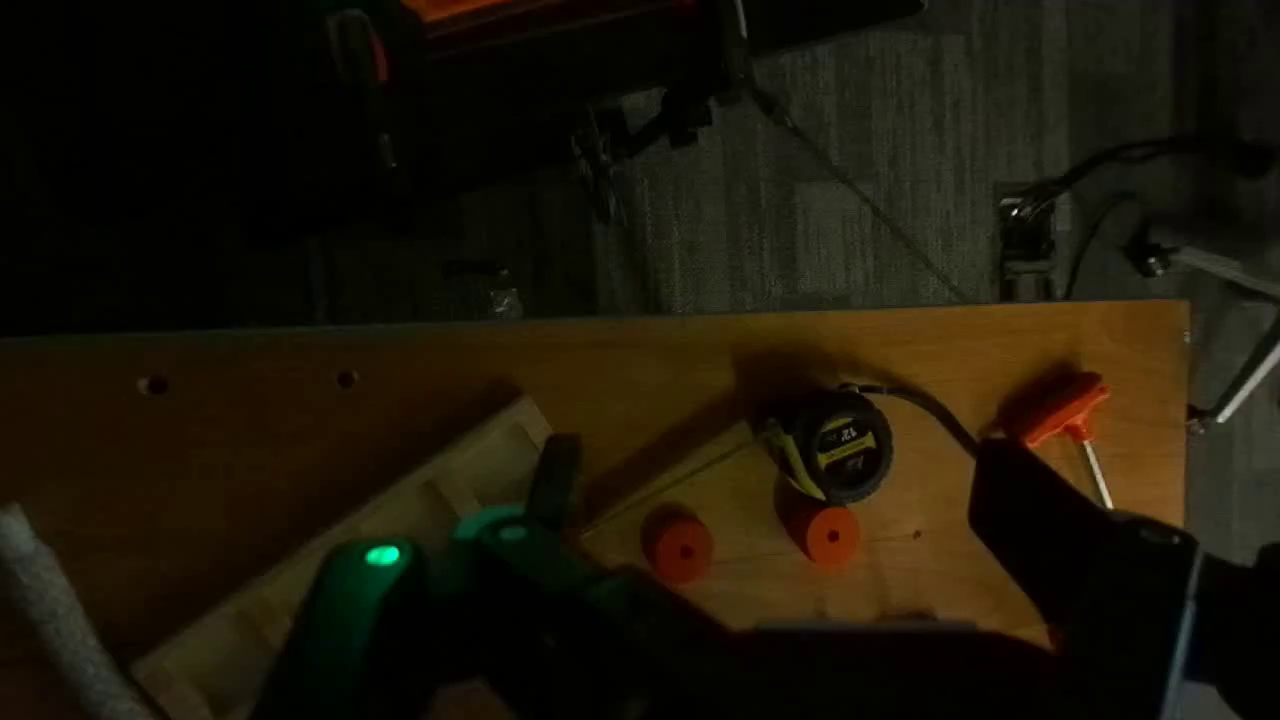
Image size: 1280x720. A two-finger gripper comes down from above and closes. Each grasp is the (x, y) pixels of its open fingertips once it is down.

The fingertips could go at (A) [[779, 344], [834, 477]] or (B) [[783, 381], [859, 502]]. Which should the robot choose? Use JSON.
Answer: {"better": "B", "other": "finger_hits_object"}

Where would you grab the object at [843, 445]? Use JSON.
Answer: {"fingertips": [[801, 510], [848, 365]]}

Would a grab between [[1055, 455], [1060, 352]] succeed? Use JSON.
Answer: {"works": true}

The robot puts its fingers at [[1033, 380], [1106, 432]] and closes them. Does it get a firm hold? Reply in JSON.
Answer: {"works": true}

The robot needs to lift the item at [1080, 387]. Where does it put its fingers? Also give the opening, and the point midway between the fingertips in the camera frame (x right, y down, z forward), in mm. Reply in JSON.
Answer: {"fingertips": [[1060, 368], [1060, 443]], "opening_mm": 49, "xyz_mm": [271, 28, 477]}

